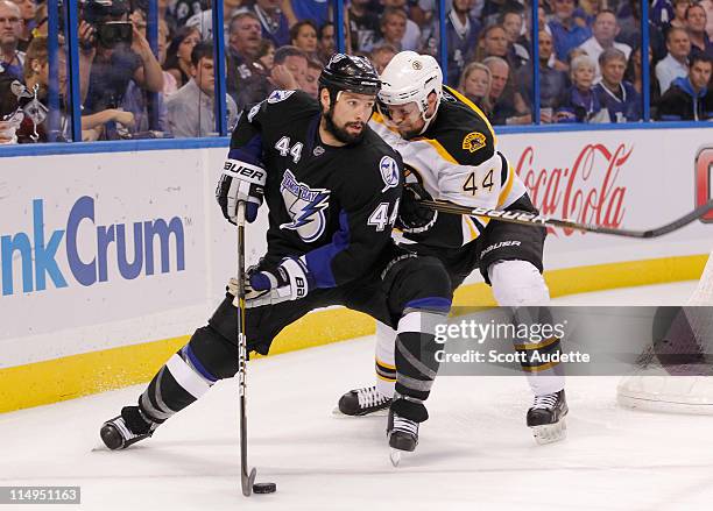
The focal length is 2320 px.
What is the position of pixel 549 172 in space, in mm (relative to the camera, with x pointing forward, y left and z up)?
(11985, -994, 426)

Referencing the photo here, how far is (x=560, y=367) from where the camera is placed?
6861 millimetres

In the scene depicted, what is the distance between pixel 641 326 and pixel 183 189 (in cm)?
248

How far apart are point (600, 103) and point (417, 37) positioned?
1933 mm

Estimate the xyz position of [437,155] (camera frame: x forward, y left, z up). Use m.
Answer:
(6.66, -0.23, 0.29)

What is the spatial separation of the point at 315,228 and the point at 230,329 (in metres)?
0.36

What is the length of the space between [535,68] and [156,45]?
3806mm

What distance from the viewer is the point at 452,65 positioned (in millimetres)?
11737

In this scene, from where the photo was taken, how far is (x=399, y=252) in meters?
6.57

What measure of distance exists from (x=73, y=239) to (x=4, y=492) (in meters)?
2.32

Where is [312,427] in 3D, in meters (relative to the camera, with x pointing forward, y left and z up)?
(7.20, 0.14, -0.53)

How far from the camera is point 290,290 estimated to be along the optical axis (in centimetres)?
606

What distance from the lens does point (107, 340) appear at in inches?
326

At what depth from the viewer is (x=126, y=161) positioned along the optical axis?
27.8 ft

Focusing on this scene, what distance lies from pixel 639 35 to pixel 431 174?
6.90 meters

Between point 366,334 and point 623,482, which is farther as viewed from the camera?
point 366,334

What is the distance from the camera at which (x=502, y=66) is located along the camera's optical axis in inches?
481

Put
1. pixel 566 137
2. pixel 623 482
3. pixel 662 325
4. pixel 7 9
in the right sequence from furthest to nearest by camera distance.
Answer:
pixel 566 137
pixel 662 325
pixel 7 9
pixel 623 482

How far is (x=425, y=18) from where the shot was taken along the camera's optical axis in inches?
454

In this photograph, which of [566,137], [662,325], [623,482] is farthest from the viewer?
[566,137]

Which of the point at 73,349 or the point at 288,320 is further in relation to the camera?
the point at 73,349

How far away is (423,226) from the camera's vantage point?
6908 millimetres

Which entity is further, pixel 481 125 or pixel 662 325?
pixel 662 325
